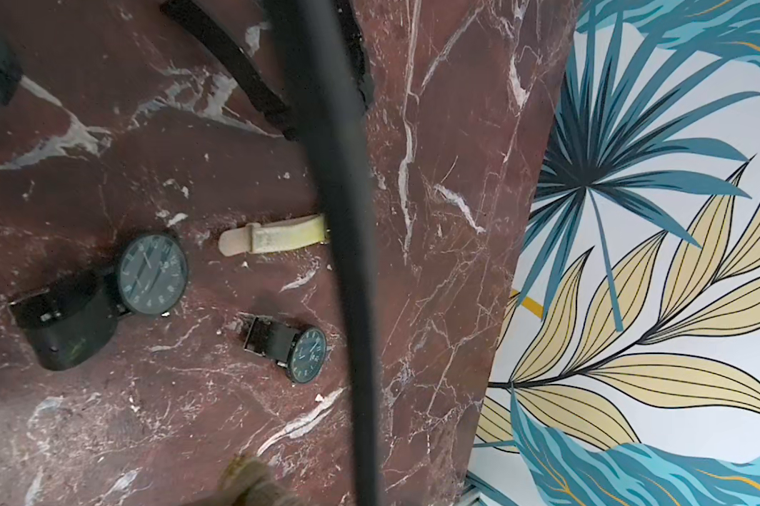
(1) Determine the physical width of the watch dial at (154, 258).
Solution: Maybe 0.035 meters.
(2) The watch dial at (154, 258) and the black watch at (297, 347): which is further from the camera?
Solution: It would be the black watch.
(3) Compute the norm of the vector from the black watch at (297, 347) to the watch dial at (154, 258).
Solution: About 0.117 meters apart.
